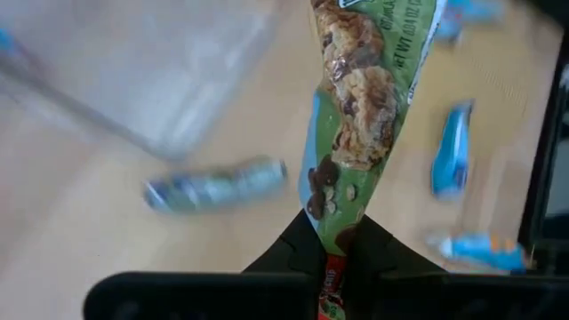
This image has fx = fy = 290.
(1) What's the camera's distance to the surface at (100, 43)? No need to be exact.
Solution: About 29 centimeters.
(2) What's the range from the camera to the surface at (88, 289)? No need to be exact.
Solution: About 23 centimeters.
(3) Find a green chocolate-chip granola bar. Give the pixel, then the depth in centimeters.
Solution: (364, 116), 7 centimeters
